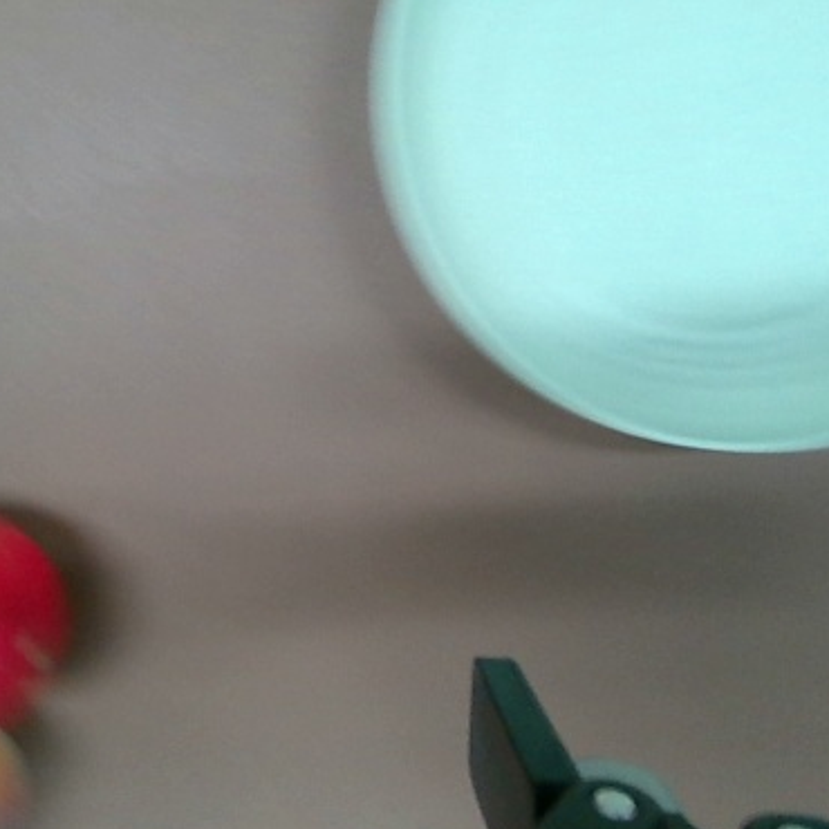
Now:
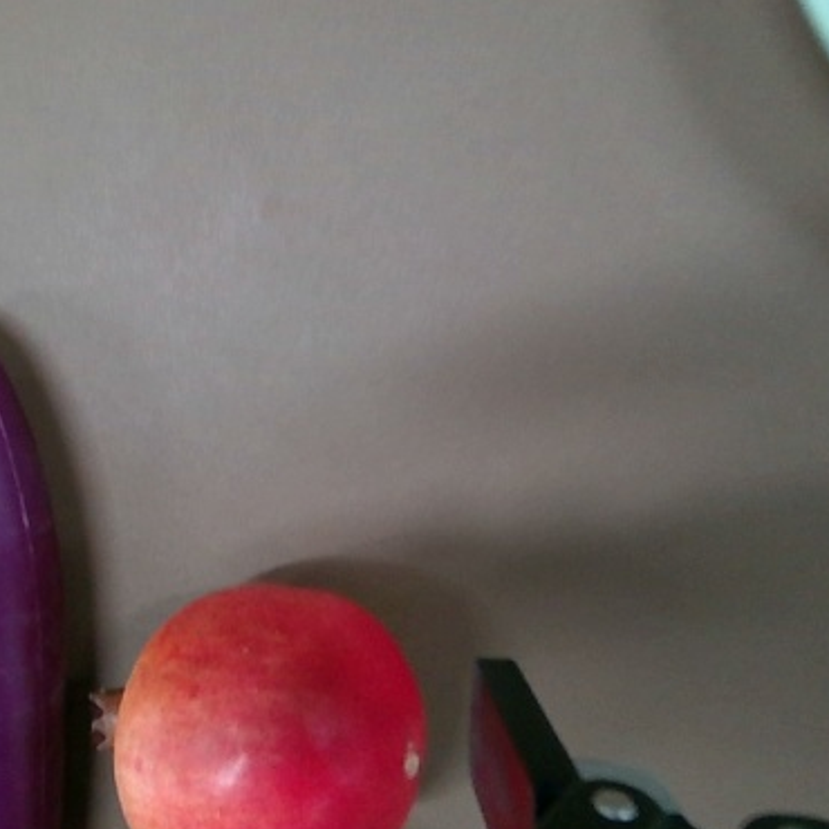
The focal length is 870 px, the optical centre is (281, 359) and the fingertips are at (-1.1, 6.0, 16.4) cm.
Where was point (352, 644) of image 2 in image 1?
[12, 569]
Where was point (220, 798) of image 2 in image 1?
out of view
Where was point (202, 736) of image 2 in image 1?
out of view
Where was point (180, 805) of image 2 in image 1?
out of view
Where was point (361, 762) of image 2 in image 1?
out of view
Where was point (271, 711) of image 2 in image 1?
out of view
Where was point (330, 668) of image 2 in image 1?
out of view
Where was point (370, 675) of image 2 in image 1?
[20, 593]
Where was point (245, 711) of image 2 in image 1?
out of view
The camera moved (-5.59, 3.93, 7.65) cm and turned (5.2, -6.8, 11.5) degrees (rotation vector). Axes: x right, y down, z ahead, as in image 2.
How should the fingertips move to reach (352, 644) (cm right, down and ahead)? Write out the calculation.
In image 1: (12, 569)
Lens distortion: small
Without the rotation = (12, 569) rotated by (-5.2, 6.8, -11.5) degrees = (170, 687)
Shift in x = 170 - 352 = -182 px
Pixels from centre = 170 - 281 = -111 px
Depth = (focal length × move right - pixels from centre × move ahead) / shift = (870 × (-5.59) - (-111) × 7.65) / (-182) = (-4863.3 - (-849.15)) / (-182) = -4014.15 / (-182) = 22.1 cm
Right of the camera = (x - centre x) × depth / focal length = (352 - 281) × 22.1 / 870 = 1.8 cm
Down from the camera = (y - centre y) × depth / focal length = (644 - 359) × 22.1 / 870 = 7.2 cm
From the fingertips = (right, down, depth) - fingertips = (1.8, 7.2, 22.1) - (-1.1, 6.0, 16.4) = (2.9, 1.2, 5.7) cm
If I closed now, would that point be between the fingertips? no
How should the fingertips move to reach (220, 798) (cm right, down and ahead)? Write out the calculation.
In image 1: out of view, so can't triangulate
Depth by eye ≈ 19.8 cm
Right of the camera = (x - centre x) × depth / focal length = (220 - 281) × 19.8 / 870 = -1.4 cm
Down from the camera = (y - centre y) × depth / focal length = (798 - 359) × 19.8 / 870 = 10.0 cm
From the fingertips = (right, down, depth) - fingertips = (-1.4, 10.0, 19.8) - (-1.1, 6.0, 16.4) = (-0.3, 4.0, 3.4) cm
If I closed now, would that point be between the fingertips? no
